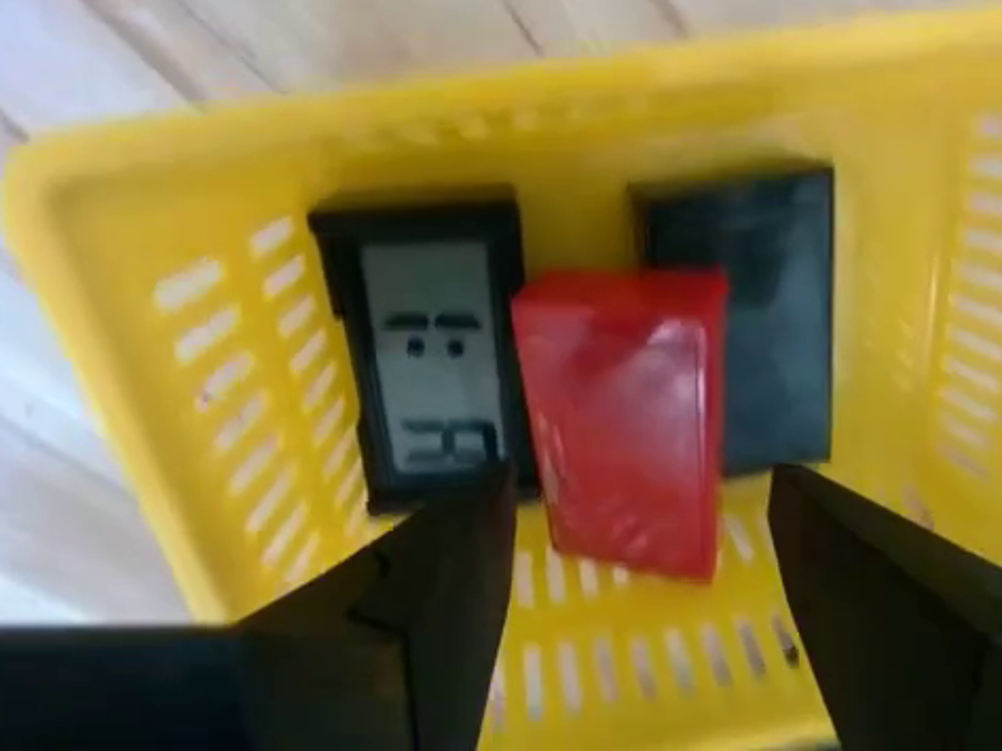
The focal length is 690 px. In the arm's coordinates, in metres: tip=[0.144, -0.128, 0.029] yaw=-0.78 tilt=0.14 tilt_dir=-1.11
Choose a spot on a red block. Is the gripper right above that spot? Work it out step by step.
Red block: pixel (622, 422)
Spot straight below the gripper: (631, 455)
Error right in the image ~ -0.002 m
Error up in the image ~ 0.006 m
Image right, in the arm's axes = (cos(yaw), sin(yaw)) = (cos(-0.78), sin(-0.78)) = (0.711, -0.703)
Image up, in the arm's axes = (-sin(yaw), cos(yaw)) = (0.703, 0.711)
Move = error right * image right + error up * image up = -0.002 * (0.711, -0.703) + 0.006 * (0.703, 0.711) = (0.003, 0.006) m
Target = tip + move = (0.144, -0.128) + (0.003, 0.006) = (0.147, -0.122) m
Distance to move = sqrt(0.003**2 + 0.006**2) = 0.007 m
Lined up (within 0.02 m)? 0.007 < 0.02, so yes
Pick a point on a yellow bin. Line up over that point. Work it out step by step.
Yellow bin: pixel (180, 371)
Spot straight below the gripper: (631, 455)
Error right in the image ~ -0.063 m
Error up in the image ~ 0.027 m
Image right, in the arm's axes = (cos(yaw), sin(yaw)) = (cos(-0.78), sin(-0.78)) = (0.711, -0.703)
Image up, in the arm's axes = (-sin(yaw), cos(yaw)) = (0.703, 0.711)
Move = error right * image right + error up * image up = -0.063 * (0.711, -0.703) + 0.027 * (0.703, 0.711) = (-0.026, 0.063) m
Target = tip + move = (0.144, -0.128) + (-0.026, 0.063) = (0.118, -0.065) m
Distance to move = sqrt((-0.026)**2 + 0.063**2) = 0.068 m
Lined up already (within 0.02 m)? 0.068 >= 0.02, so no
